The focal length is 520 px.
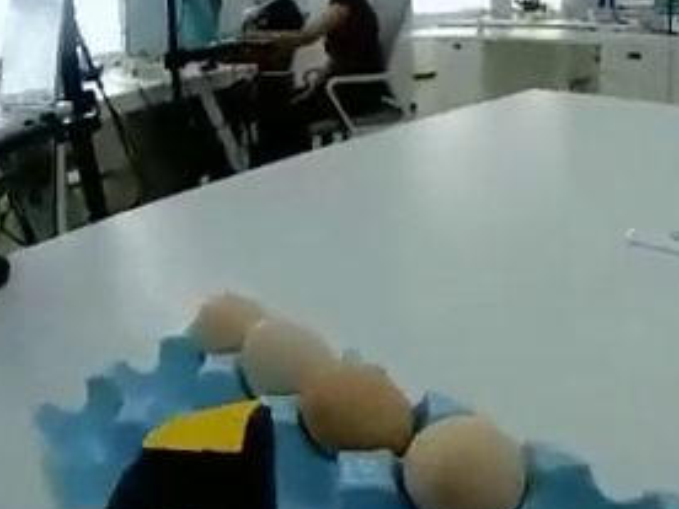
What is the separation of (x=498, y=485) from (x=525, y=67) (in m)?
3.490

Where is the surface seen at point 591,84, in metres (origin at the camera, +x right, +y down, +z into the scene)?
(1.924, -1.313, 3.528)

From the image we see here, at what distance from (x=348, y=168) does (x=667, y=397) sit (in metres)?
0.473

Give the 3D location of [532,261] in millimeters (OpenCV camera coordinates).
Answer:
(141, 7, 366)

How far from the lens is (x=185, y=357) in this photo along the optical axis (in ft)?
0.866

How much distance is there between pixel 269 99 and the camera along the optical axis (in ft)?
7.968

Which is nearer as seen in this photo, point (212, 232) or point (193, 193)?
point (212, 232)

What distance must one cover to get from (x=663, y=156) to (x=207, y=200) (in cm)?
54.6

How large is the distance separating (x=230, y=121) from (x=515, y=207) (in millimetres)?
1965

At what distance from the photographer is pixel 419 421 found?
7.77 inches

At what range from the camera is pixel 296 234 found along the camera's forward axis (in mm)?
465

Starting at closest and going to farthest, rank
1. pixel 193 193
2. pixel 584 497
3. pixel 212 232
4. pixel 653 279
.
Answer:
1. pixel 584 497
2. pixel 653 279
3. pixel 212 232
4. pixel 193 193

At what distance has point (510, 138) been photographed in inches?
26.65

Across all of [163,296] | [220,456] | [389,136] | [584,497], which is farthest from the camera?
[389,136]

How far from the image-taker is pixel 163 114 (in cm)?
211.7

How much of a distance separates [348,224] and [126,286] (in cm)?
20.7

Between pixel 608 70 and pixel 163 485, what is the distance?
2.849 m

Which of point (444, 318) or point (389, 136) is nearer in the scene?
point (444, 318)

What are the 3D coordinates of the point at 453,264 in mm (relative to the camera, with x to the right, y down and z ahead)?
(84, 8, 379)

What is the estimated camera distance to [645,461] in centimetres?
18.7

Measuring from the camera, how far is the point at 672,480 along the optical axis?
0.172 meters

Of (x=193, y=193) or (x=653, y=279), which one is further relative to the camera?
(x=193, y=193)

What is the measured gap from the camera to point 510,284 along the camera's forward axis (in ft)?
1.122
